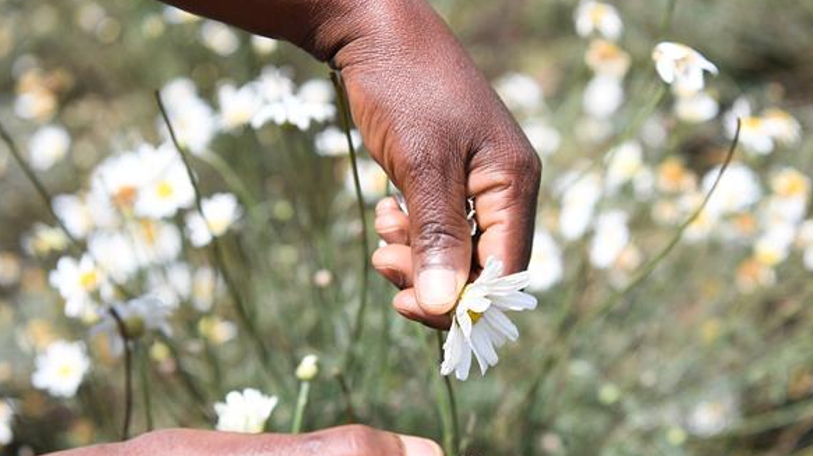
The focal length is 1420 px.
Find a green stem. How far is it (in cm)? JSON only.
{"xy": [361, 215], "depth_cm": 59.0}
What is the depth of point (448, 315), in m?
0.498
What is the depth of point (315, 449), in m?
0.457
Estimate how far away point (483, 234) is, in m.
0.526
